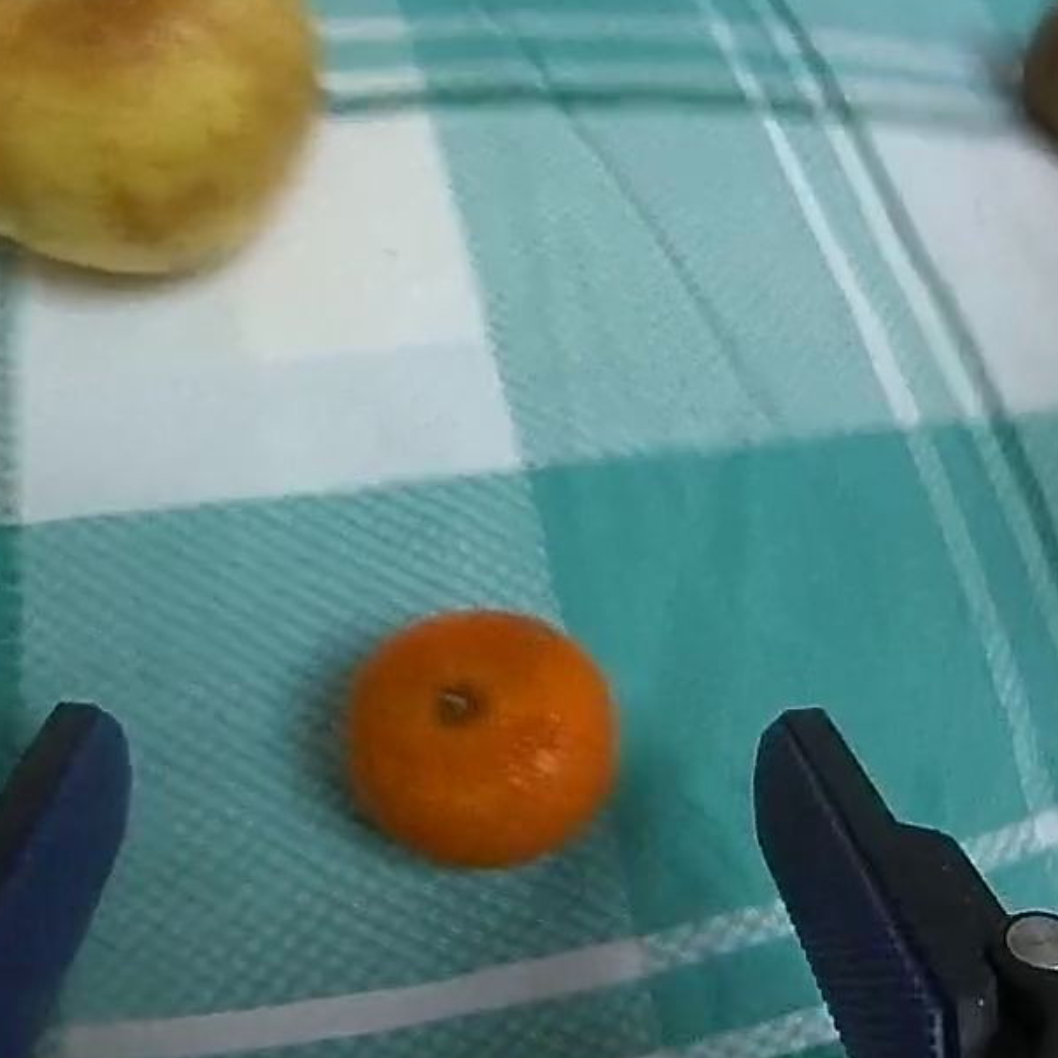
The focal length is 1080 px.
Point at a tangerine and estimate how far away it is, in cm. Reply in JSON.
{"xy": [475, 722], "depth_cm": 12.2}
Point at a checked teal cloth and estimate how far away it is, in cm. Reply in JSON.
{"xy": [671, 303], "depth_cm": 18.5}
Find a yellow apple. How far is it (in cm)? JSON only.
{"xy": [116, 42], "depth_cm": 13.5}
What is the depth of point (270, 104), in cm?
14.9
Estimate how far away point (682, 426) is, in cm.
17.2
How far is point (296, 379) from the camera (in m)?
0.168
